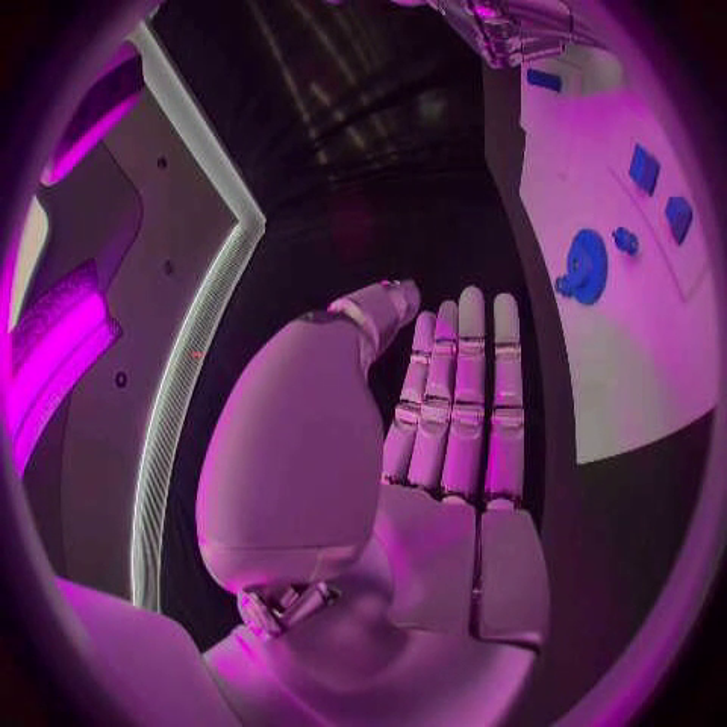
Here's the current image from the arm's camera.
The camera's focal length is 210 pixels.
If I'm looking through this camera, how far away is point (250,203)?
136.3 centimetres

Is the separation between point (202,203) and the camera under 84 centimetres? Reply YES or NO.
NO

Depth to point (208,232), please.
117.5 centimetres

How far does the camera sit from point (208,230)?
117.1 centimetres

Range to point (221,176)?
109.3 centimetres

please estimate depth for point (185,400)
121.0 centimetres

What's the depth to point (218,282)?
132.4 centimetres

